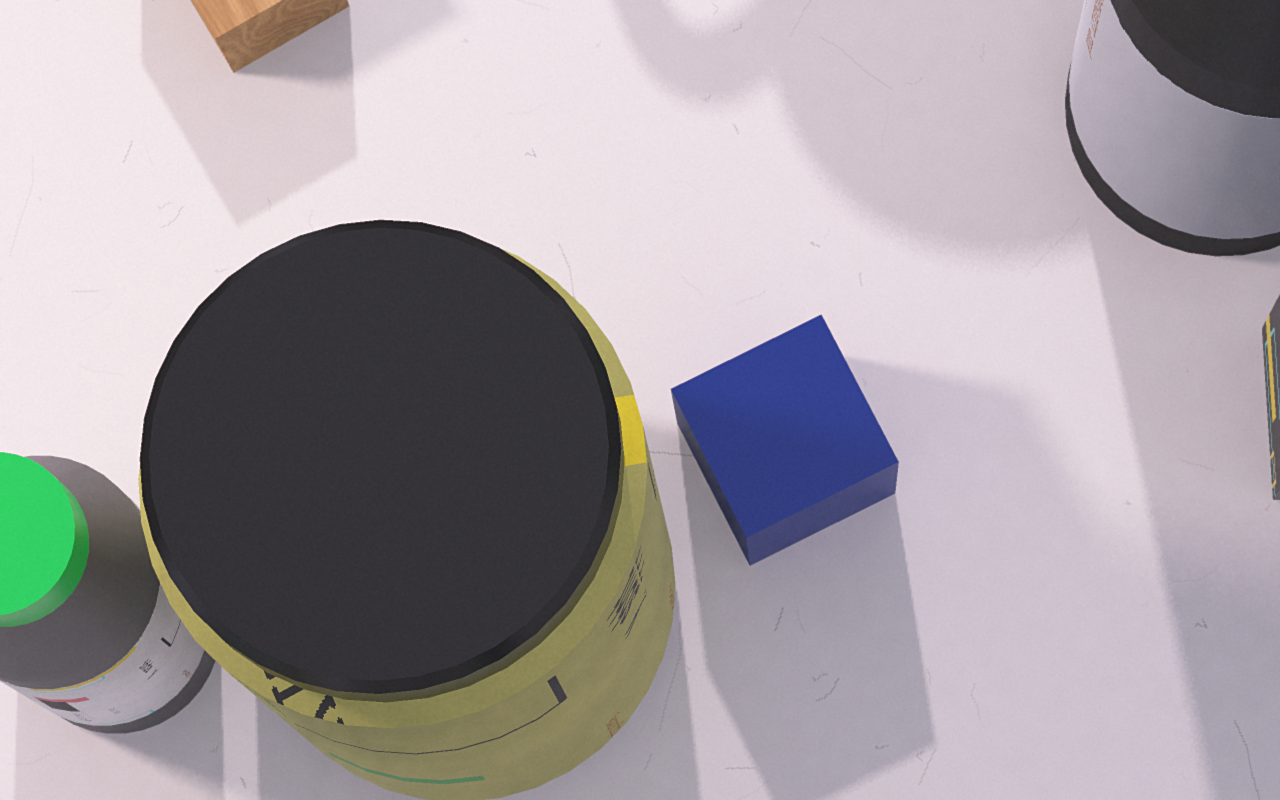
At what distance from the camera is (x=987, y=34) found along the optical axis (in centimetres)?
77.9

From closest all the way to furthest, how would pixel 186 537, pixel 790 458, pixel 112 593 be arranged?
pixel 186 537
pixel 112 593
pixel 790 458

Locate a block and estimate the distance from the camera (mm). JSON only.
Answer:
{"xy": [785, 439], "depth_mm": 727}

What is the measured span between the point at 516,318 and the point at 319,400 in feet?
0.120

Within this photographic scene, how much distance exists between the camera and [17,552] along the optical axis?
643 millimetres

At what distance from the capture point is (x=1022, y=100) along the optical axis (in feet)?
2.545

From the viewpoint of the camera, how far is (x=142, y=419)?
0.770m

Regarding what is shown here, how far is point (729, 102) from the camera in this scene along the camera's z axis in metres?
0.779

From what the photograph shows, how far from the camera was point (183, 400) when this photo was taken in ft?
2.014

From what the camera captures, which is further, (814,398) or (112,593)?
(814,398)

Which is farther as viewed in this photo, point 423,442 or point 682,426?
point 682,426

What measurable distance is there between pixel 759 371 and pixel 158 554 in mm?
153

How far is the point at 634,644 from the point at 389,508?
0.092m

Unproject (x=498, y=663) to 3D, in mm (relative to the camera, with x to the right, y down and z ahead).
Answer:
(-24, 45, 607)

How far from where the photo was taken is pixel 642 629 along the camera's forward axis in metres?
0.688

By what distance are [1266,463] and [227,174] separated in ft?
0.761

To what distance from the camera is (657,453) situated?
76.3 centimetres

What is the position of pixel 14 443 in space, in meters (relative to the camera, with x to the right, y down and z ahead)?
(-0.134, 0.009, 0.771)
